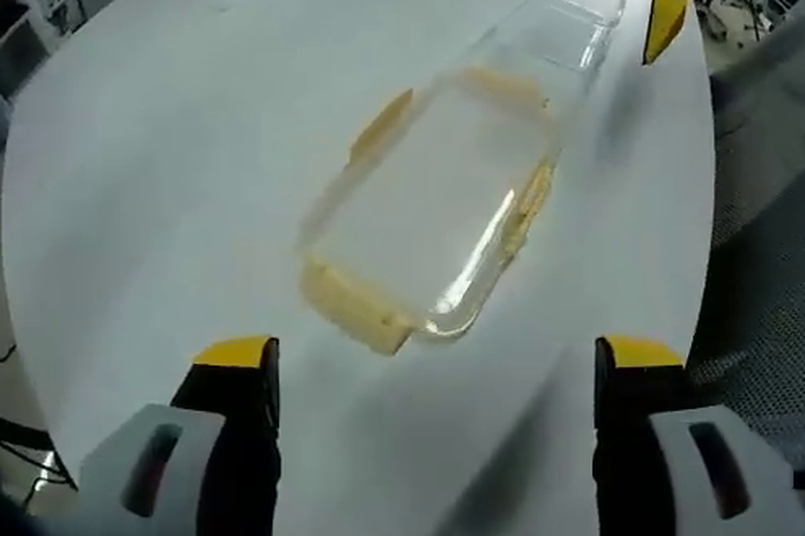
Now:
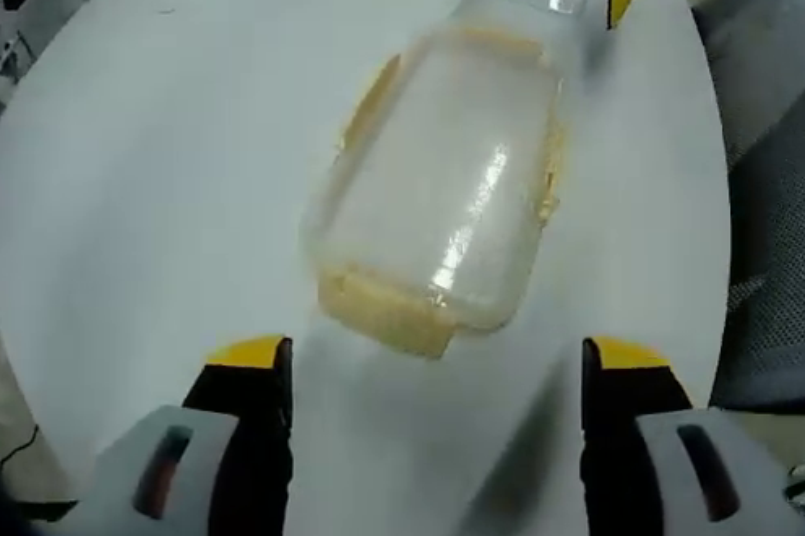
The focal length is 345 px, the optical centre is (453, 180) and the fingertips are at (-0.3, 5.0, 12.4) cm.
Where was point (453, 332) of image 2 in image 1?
[410, 333]
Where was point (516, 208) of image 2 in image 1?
[487, 240]
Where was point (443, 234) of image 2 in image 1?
[420, 255]
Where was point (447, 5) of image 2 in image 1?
[469, 50]
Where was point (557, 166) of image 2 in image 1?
[533, 208]
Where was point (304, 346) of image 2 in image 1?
[287, 334]
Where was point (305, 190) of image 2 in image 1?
[311, 193]
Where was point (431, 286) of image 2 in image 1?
[399, 291]
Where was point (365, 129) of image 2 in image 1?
[372, 150]
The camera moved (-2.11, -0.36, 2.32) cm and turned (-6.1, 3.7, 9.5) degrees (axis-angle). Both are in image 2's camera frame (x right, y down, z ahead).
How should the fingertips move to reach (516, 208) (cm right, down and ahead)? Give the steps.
Same point in image 1: (487, 240)
Lens distortion: small
Corrected for the turn = (487, 240) rotated by (6.1, -3.7, -9.5) degrees = (471, 198)
Shift in x = 471 - 516 = -45 px
Pixels from centre = 471 - 453 = 18 px
Depth = (focal length * move right - pixels from centre * move ahead) / shift = (345 * (-2.11) - 18 * 2.32) / (-45) = (-727.95 - 41.76) / (-45) = -769.71 / (-45) = 17.1 cm
Right of the camera = (x - centre x) * depth / focal length = (516 - 453) * 17.1 / 345 = 3.1 cm
Down from the camera = (y - centre y) * depth / focal length = (208 - 180) * 17.1 / 345 = 1.4 cm
Offset = (right, down, depth) - fingertips = (3.1, 1.4, 17.1) - (-0.3, 5.0, 12.4) = (3.4, -3.6, 4.7) cm
Between the fingers? no
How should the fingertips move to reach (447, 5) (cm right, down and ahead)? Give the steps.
Same point in image 1: (469, 50)
Lens distortion: large, but it has little effect on this depth
Corrected for the turn = (469, 50) rotated by (6.1, -3.7, -9.5) degrees = (421, 7)
Shift in x = 421 - 447 = -26 px
Pixels from centre = 421 - 453 = -32 px
Depth = (focal length * move right - pixels from centre * move ahead) / shift = (345 * (-2.11) - (-32) * 2.32) / (-26) = (-727.95 - (-74.24)) / (-26) = -653.71 / (-26) = 25.1 cm
Right of the camera: about -0.5 cm
Down from the camera: about -14.0 cm
Offset = (right, down, depth) - fingertips = (-0.5, -14.0, 25.1) - (-0.3, 5.0, 12.4) = (-0.2, -19.0, 12.7) cm
Between the fingers? no
